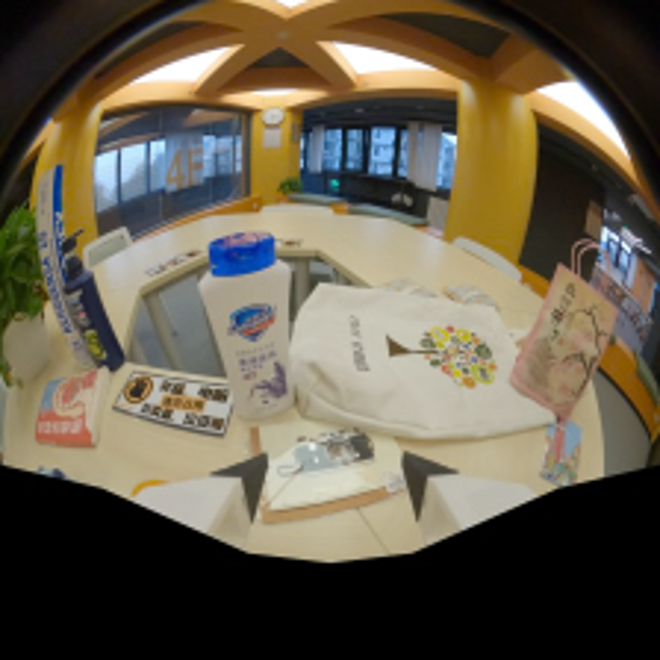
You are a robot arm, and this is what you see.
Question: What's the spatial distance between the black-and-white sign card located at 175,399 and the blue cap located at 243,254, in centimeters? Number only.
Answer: 23.5

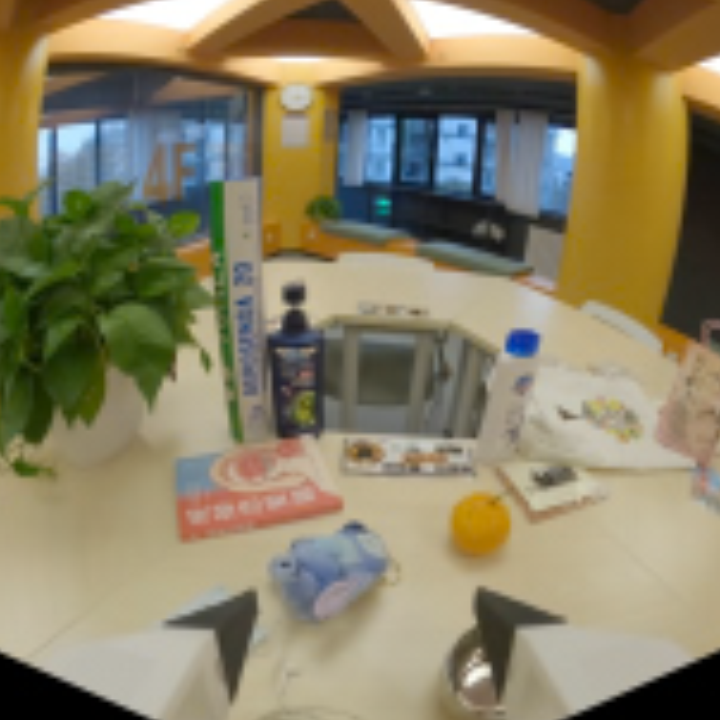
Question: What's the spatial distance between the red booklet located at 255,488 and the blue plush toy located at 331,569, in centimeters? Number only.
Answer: 19.7

